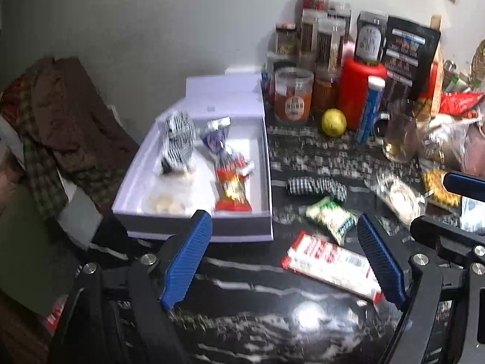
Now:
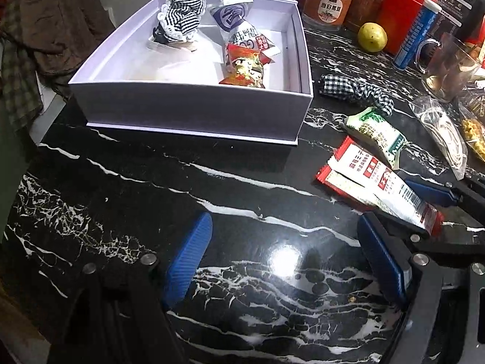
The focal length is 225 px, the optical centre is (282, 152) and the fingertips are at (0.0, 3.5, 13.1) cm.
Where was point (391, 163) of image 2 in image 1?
[339, 241]
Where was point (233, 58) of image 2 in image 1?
[221, 181]
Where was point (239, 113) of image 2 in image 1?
[232, 227]
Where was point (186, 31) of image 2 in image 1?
[185, 160]
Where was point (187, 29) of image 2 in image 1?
[185, 159]
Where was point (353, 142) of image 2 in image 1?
[306, 233]
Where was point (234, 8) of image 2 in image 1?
[216, 136]
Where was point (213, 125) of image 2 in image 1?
[217, 234]
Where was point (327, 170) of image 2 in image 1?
[288, 259]
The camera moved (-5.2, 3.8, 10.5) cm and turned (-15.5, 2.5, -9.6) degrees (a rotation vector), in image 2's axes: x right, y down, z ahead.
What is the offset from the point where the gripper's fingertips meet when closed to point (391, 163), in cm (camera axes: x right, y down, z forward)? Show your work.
Match in image 1: (339, 241)
Lens distortion: too large to triangulate
Estimated depth ≈ 20.3 cm
Right of the camera ≈ 10.8 cm
Down from the camera ≈ 1.1 cm
Offset = (right, down, depth) - fingertips = (10.8, 1.1, 20.3) - (0.0, 3.5, 13.1) = (10.8, -2.4, 7.2) cm
Is that point where the fingertips would close? no
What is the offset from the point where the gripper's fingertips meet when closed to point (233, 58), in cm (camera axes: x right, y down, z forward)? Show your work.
Match in image 1: (221, 181)
Lens distortion: too large to triangulate
Estimated depth ≈ 21.5 cm
Right of the camera ≈ -5.1 cm
Down from the camera ≈ -9.8 cm
Offset = (right, down, depth) - fingertips = (-5.1, -9.8, 21.5) - (0.0, 3.5, 13.1) = (-5.1, -13.3, 8.4) cm
Is that point where the fingertips would close? no
